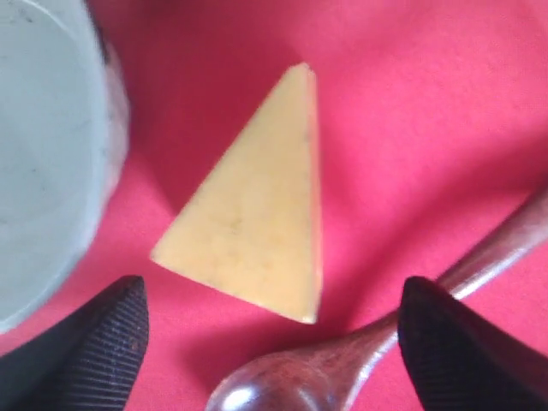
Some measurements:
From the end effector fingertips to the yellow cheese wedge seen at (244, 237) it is 0.9 inches.
